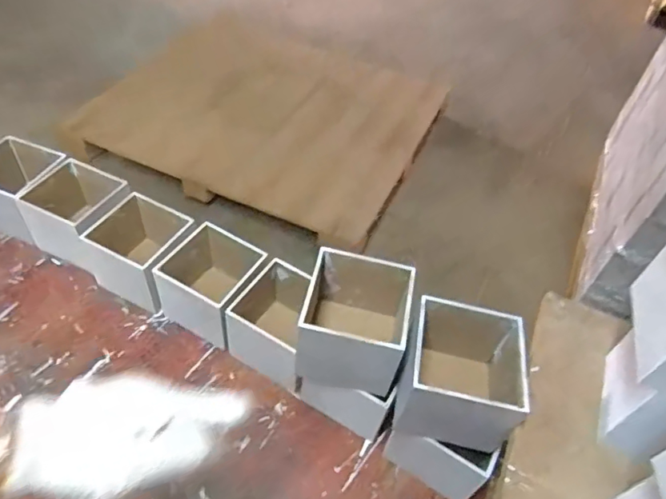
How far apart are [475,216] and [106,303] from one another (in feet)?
4.06

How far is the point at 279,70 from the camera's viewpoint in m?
1.89

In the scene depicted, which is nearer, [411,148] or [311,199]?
[311,199]

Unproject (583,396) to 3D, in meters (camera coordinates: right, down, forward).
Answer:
(0.262, 0.154, 0.530)

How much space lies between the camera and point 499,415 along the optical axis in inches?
19.22

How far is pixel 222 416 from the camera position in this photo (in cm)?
37.1

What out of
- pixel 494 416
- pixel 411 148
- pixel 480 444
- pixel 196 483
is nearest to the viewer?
pixel 494 416

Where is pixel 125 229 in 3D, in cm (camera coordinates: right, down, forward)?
(-31.7, -3.1, 77.1)

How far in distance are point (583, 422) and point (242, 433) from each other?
15.82 inches

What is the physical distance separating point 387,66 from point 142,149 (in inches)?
45.81

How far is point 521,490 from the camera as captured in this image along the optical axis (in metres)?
0.45

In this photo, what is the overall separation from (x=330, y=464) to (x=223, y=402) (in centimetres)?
31.7

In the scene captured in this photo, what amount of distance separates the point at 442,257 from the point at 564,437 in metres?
1.16

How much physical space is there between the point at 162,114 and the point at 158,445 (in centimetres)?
164.3

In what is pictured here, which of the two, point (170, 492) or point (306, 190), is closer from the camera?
point (170, 492)

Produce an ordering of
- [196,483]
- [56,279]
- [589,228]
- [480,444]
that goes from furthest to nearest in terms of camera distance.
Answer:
[589,228] → [56,279] → [196,483] → [480,444]

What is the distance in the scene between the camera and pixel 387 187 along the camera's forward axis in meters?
1.61

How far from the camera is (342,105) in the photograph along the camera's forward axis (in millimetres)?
1914

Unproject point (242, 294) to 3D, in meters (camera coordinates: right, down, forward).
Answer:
(-0.118, 0.059, 0.663)

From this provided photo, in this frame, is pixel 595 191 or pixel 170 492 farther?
pixel 595 191

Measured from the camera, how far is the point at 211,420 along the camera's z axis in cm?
36.4

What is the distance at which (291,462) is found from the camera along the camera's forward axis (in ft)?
2.10

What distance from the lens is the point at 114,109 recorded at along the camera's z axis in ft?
5.77
